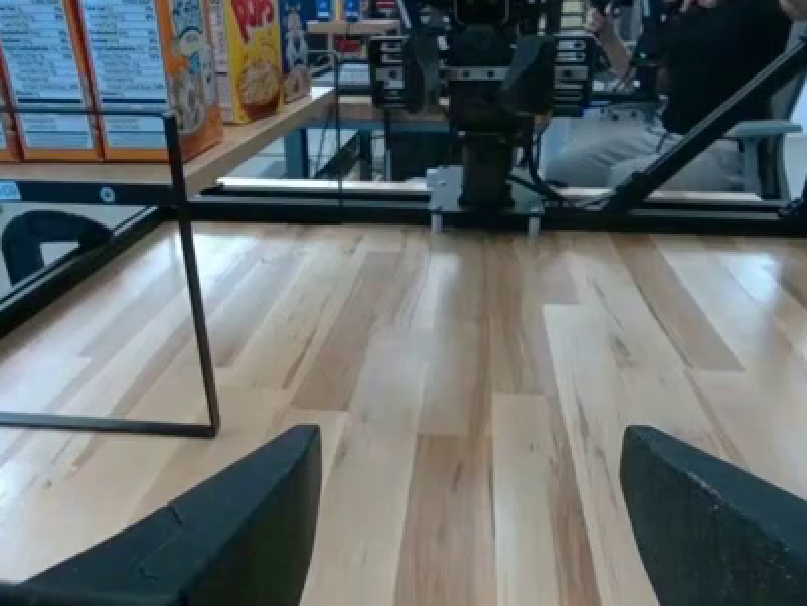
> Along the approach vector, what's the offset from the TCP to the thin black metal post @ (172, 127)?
Something like 8.9 in.
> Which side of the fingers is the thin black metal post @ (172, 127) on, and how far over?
Probably 5.0 in to the left.
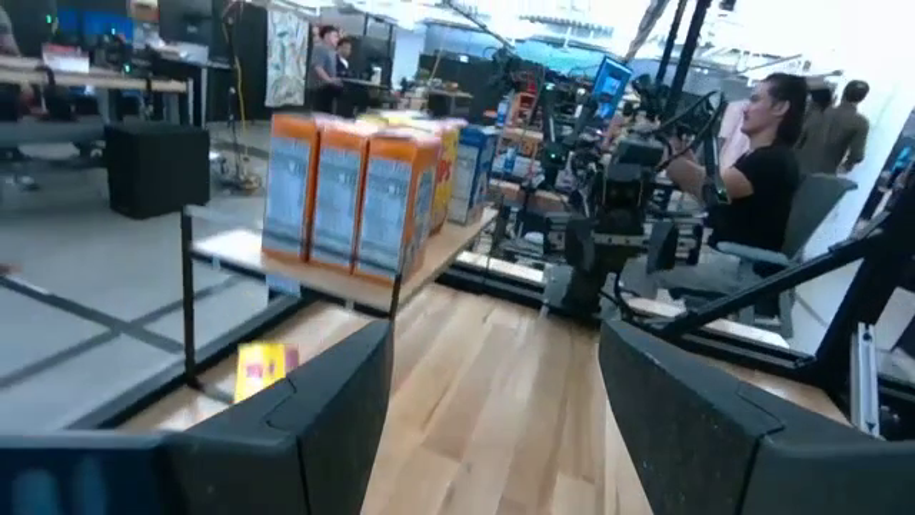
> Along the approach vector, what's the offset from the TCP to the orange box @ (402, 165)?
Something like 10.5 in.
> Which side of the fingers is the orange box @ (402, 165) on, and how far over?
Probably 2.2 in to the left.
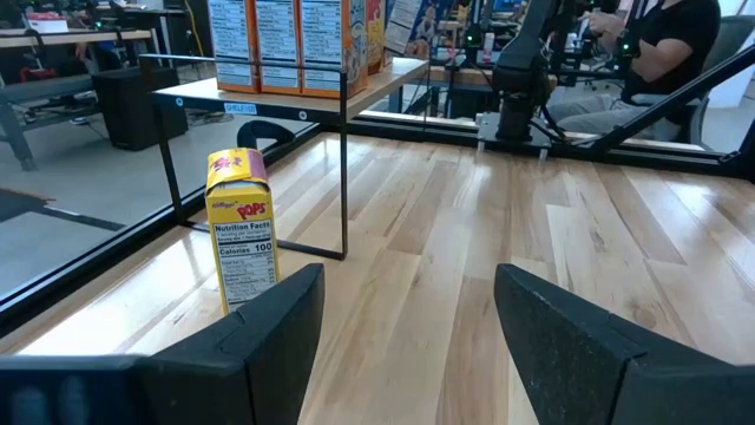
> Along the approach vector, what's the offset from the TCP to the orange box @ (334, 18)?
Something like 10.2 in.
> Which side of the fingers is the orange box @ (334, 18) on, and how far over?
Probably 1.9 in to the left.
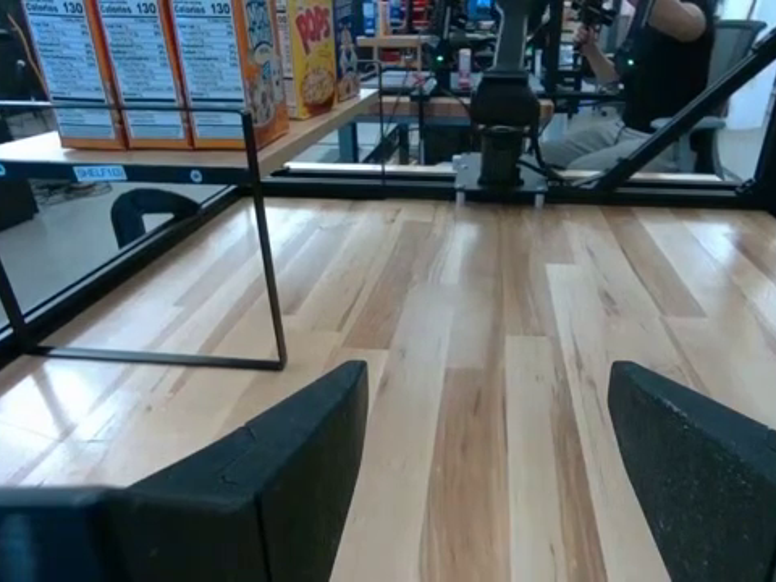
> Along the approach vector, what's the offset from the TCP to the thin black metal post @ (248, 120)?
Something like 8.9 in.
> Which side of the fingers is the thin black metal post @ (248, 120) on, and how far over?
Probably 5.0 in to the left.
